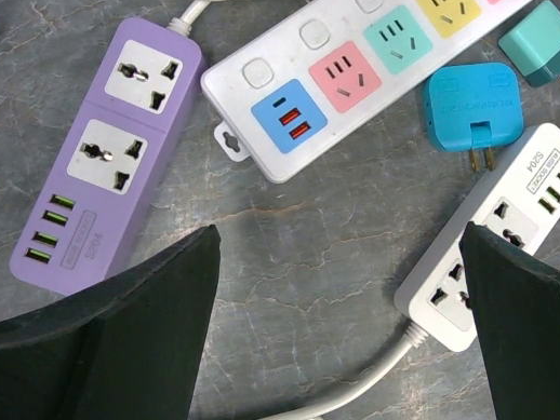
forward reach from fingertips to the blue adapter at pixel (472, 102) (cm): 15.9
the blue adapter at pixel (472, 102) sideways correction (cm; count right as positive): +8.6
